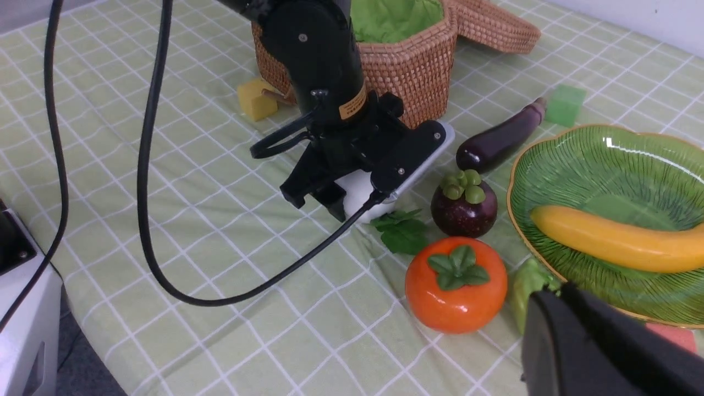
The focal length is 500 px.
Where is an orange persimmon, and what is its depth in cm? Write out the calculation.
Position in the image: (455, 274)
Edges: (405, 285), (507, 285)
Span in pixels = 507 − 405 = 102 px
Real span ≈ 8.2 cm
Depth = focal length × real span ÷ span in pixels = 500 × 8.2 ÷ 102 = 40.2 cm
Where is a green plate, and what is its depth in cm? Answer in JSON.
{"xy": [624, 175], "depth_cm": 55.4}
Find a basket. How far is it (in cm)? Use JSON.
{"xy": [407, 66], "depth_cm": 51.6}
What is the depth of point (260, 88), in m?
0.624
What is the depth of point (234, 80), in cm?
69.6
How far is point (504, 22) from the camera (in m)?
0.634
